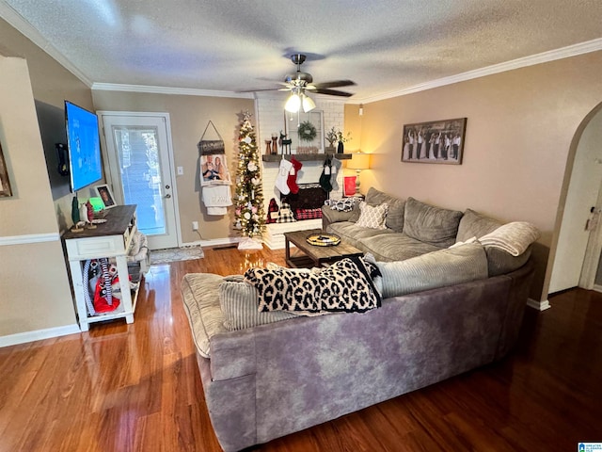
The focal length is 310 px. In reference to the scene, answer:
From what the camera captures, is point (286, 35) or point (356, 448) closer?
point (356, 448)

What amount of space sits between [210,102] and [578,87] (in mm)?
4310

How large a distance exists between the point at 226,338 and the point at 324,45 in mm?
2390

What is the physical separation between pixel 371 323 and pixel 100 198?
358 centimetres

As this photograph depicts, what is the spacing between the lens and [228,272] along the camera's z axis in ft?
13.0

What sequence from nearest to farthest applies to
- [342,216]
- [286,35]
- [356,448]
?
[356,448], [286,35], [342,216]

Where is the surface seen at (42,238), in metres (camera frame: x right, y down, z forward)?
(-2.05, 0.10, 2.45)

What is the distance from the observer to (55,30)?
7.53 feet

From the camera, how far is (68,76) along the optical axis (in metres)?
3.18

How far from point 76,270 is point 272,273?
6.63 feet

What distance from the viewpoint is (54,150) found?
2.72m

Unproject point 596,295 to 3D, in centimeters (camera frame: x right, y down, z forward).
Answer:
(316, 74, 330)

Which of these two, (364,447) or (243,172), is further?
(243,172)

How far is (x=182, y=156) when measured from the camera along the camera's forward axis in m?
4.70

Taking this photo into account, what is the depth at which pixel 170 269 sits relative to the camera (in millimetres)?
4113

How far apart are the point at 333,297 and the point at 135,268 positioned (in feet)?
10.4

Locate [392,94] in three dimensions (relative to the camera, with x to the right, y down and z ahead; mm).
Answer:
(1412, -2020, 4750)

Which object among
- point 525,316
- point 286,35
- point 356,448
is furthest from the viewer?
point 525,316

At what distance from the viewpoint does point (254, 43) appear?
252 centimetres

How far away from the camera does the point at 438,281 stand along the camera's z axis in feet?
6.19

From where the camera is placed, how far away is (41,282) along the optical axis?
2512 millimetres

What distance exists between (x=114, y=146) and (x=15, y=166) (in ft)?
7.35

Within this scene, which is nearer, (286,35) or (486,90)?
(286,35)
